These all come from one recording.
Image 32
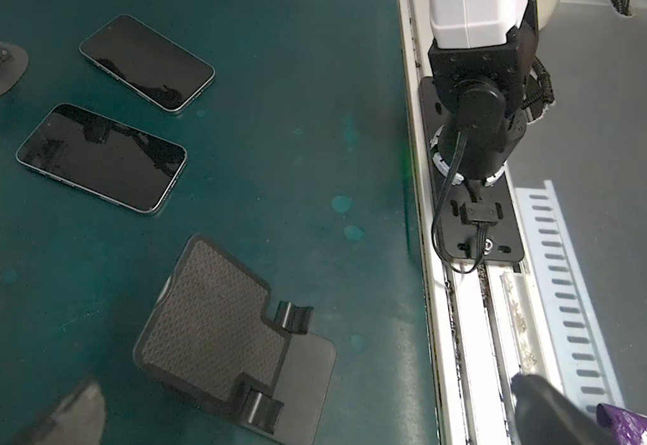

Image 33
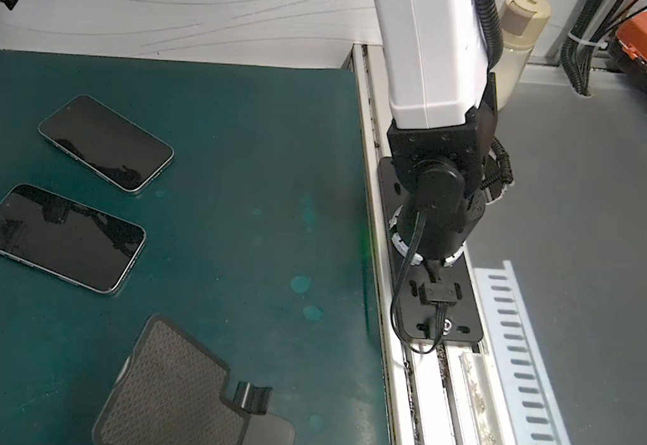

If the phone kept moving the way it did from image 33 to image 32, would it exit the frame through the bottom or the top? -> The top.
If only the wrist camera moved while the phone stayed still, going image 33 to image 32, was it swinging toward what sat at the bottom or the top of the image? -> The bottom.
